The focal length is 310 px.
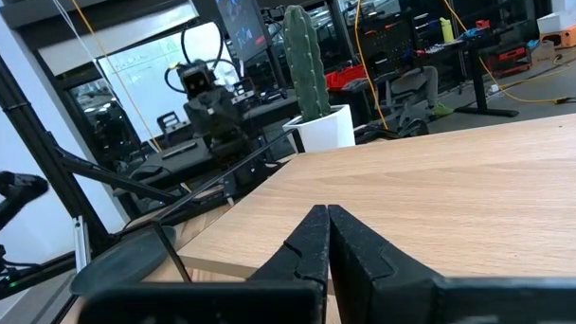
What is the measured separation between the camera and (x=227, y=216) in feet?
0.923

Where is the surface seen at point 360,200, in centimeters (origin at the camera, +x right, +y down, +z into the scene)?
(5.1, 2.7, 21.7)

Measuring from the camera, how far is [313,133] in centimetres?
60.6

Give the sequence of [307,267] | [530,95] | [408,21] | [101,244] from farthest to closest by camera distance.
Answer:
[530,95] > [408,21] > [101,244] > [307,267]

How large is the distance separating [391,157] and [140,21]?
3.962m

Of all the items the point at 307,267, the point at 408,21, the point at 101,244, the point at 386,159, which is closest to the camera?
the point at 307,267

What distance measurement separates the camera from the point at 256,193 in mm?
307

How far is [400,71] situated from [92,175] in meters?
2.297

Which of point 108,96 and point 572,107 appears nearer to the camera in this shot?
point 572,107

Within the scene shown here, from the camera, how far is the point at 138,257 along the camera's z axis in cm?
61.7

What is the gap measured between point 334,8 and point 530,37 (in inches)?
120.06

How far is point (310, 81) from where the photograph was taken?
601mm

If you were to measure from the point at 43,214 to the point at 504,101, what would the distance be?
486.1 cm

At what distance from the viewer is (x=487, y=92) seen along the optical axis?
3.532 metres

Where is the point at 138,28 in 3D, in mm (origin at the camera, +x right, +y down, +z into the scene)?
(-1649, -1472, 3498)

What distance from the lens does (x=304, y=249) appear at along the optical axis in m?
0.072

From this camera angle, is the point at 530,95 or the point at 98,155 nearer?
the point at 530,95

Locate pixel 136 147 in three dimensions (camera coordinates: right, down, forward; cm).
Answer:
(-176.5, -17.0, 369.9)

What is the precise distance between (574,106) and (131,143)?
4.410 m

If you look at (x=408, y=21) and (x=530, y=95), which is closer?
(x=408, y=21)

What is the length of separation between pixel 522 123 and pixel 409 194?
12.6 cm

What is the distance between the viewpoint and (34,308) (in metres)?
0.611

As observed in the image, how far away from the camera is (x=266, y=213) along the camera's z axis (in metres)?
0.256
